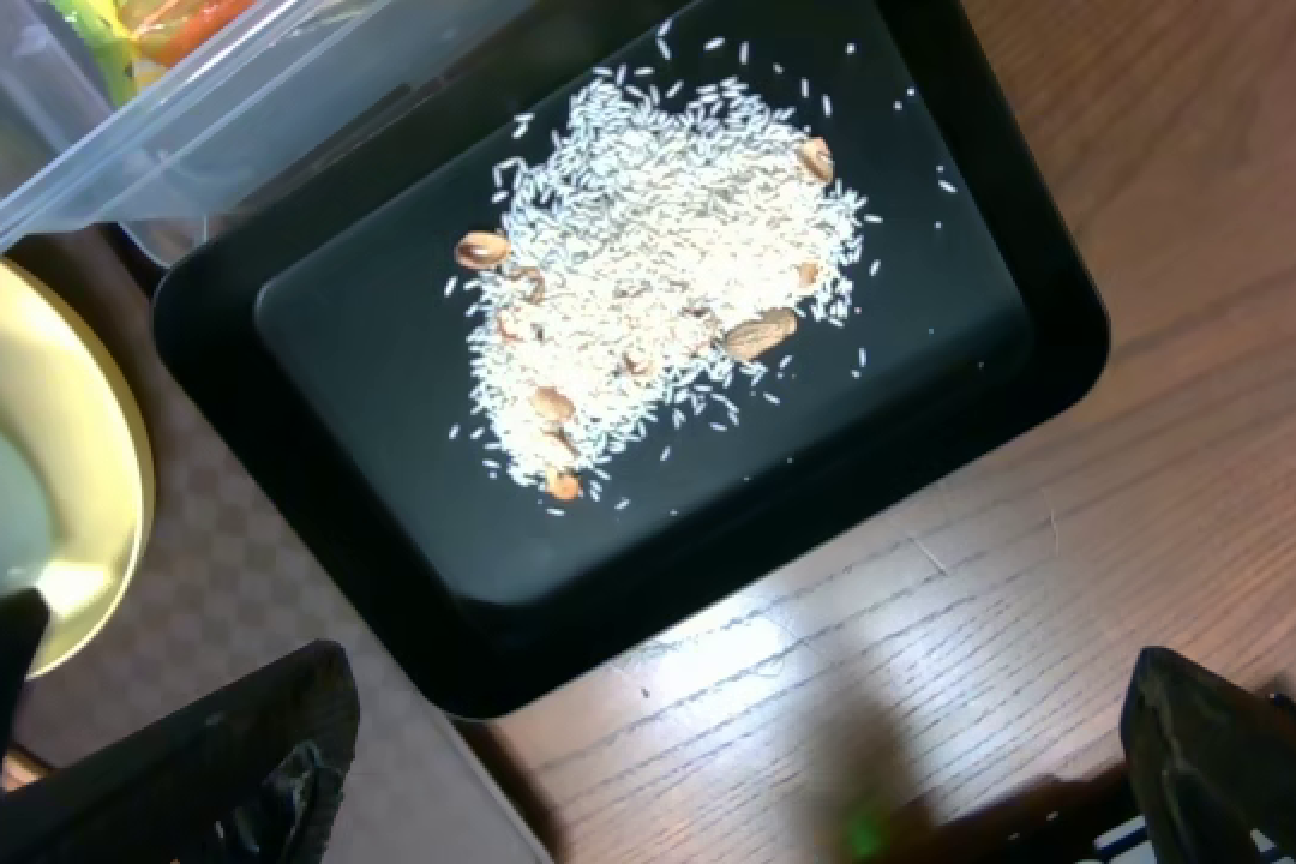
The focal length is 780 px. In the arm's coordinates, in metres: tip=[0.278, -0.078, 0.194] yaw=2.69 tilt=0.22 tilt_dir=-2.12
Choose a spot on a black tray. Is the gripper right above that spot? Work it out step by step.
Black tray: pixel (505, 591)
Going straight down, the gripper lands at: (720, 410)
Error right in the picture ~ -0.086 m
Error up in the picture ~ -0.076 m
Picture right, in the arm's axes = (cos(yaw), sin(yaw)) = (cos(2.69), sin(2.69)) = (-0.900, 0.436)
Picture up, in the arm's axes = (-sin(yaw), cos(yaw)) = (-0.436, -0.900)
Move = error right * picture right + error up * picture up = -0.086 * (-0.900, 0.436) + (-0.076) * (-0.436, -0.900) = (0.111, 0.031) m
Goal = tip + move = (0.278, -0.078) + (0.111, 0.031) = (0.389, -0.047) m
Distance to move = sqrt(0.111**2 + 0.031**2) = 0.115 m
Lined up (within 0.02 m)? 0.115 >= 0.02, so no
